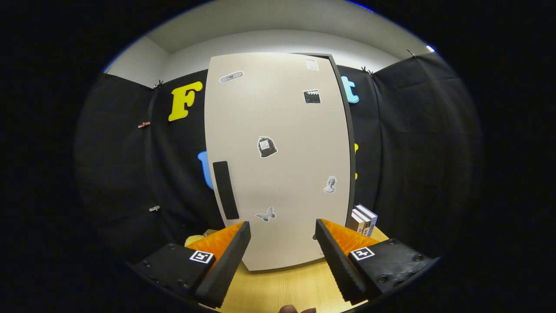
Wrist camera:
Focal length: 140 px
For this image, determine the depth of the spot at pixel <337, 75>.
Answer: 31.2 centimetres
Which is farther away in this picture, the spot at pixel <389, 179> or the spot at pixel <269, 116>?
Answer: the spot at pixel <389, 179>
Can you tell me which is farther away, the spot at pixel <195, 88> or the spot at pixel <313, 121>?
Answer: the spot at pixel <195, 88>
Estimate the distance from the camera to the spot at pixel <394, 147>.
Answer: 80.1 centimetres
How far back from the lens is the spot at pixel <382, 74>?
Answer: 72.0 centimetres
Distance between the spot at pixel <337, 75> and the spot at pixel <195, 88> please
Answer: 91.5 centimetres
